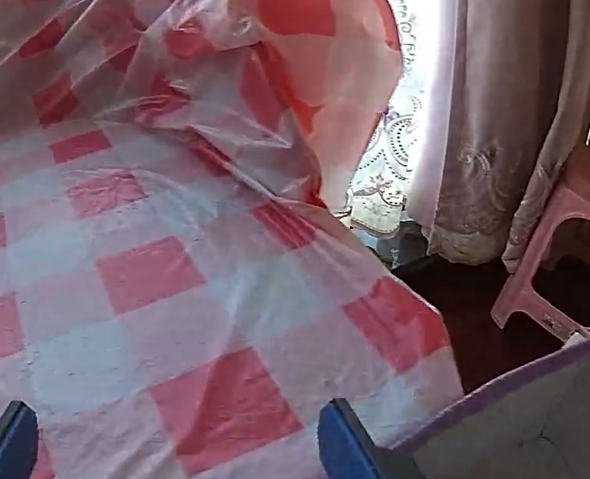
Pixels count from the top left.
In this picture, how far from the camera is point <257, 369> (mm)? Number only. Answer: 230
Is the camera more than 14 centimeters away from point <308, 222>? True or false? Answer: True
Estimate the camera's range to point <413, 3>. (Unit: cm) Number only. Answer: 90.4
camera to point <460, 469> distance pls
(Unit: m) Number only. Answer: 0.263
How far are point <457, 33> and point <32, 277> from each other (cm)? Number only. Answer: 92.1
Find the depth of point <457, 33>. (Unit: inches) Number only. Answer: 35.1
